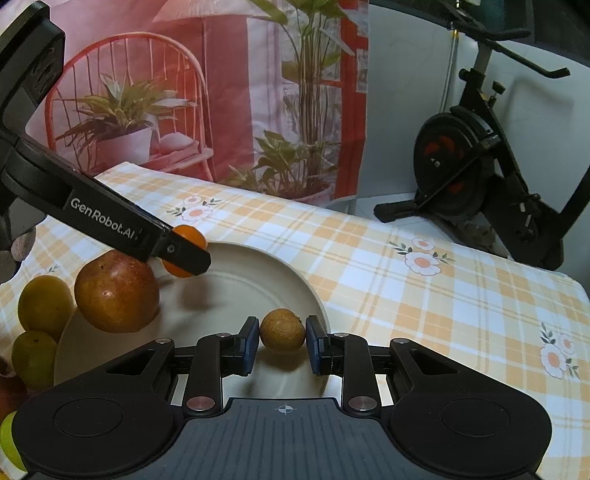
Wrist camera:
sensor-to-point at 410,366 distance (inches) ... 2.7
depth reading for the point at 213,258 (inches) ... 9.2
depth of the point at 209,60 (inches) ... 20.2
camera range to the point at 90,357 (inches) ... 6.4
